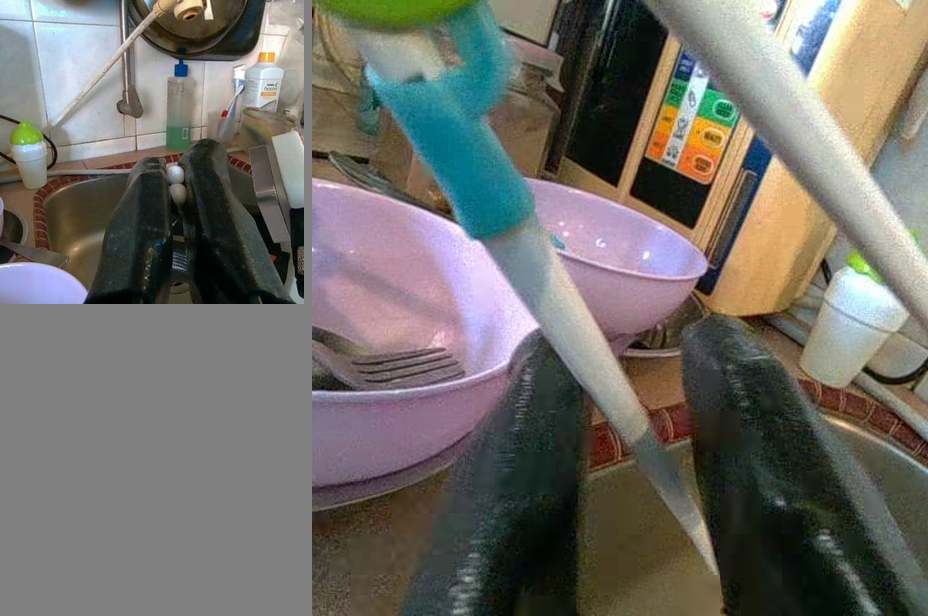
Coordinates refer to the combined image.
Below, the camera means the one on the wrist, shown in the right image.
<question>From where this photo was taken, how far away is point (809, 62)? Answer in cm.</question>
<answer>30.1 cm</answer>
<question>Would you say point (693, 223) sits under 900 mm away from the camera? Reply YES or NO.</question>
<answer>YES</answer>
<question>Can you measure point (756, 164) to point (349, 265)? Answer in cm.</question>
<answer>24.2 cm</answer>
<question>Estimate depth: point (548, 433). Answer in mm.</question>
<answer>66 mm</answer>
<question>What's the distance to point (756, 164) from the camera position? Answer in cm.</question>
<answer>32.7 cm</answer>
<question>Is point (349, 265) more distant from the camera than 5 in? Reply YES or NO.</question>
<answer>YES</answer>
